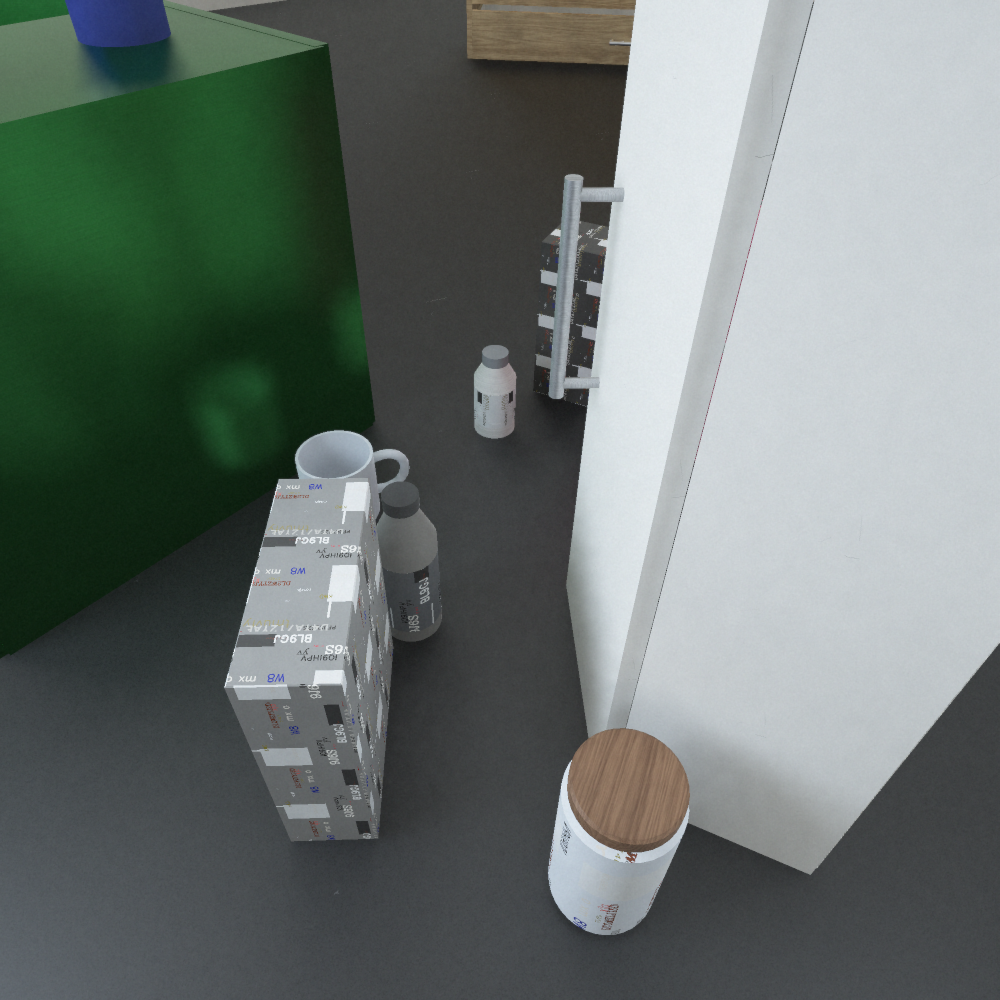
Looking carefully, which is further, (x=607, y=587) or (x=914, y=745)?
(x=607, y=587)

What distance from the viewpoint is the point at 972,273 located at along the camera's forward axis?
0.255m

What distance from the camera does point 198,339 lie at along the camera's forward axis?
67.2 centimetres

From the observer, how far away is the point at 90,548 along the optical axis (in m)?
0.685

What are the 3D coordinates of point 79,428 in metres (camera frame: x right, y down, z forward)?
(-0.350, -0.059, 0.623)

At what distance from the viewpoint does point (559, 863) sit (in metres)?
0.485

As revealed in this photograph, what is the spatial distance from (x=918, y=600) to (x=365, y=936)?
41.5 centimetres

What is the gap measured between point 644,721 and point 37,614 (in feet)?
1.777

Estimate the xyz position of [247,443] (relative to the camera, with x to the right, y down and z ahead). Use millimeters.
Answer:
(-261, -58, 774)

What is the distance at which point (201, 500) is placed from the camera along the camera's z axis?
76.1 centimetres

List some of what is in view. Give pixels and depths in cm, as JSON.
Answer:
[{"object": "box", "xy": [317, 660], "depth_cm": 42.6}]

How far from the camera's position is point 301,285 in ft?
2.410

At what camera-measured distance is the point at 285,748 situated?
0.461 meters

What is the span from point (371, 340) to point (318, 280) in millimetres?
309

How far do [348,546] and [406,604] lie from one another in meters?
0.173

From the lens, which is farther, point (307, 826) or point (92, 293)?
point (92, 293)

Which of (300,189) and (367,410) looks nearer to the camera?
(300,189)

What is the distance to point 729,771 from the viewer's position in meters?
0.506
